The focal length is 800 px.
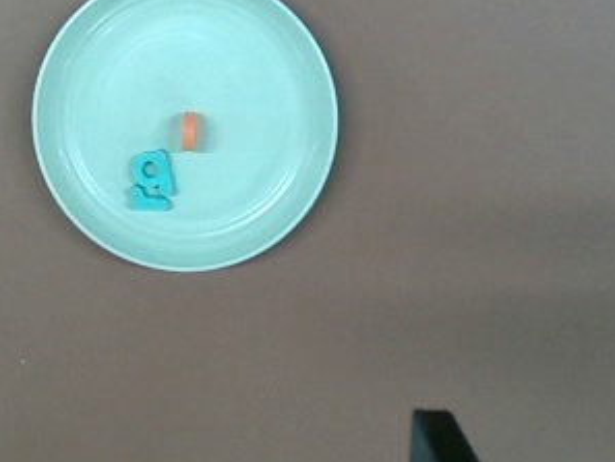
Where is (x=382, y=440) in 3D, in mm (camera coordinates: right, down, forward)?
(52, 148, 605)

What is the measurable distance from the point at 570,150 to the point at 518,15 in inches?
3.89

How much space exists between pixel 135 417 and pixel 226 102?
0.238 metres

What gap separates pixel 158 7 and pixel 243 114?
90 mm

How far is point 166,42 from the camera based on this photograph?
0.514 meters

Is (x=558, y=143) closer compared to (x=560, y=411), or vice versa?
(x=558, y=143)

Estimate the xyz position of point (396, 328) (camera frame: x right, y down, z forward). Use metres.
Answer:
(0.061, 0.067, 0.584)

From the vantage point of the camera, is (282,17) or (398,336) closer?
(282,17)

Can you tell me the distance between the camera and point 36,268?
0.555m

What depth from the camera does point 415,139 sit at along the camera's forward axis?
0.550 meters

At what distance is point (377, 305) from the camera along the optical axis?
57.8 cm

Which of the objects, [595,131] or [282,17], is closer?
[282,17]

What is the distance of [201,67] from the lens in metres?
0.521

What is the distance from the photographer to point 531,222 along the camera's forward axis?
1.874ft

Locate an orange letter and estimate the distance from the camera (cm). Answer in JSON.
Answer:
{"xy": [191, 131], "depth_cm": 52.4}

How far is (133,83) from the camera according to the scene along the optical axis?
1.703ft

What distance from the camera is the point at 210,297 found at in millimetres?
569

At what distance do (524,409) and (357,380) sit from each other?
0.122 metres
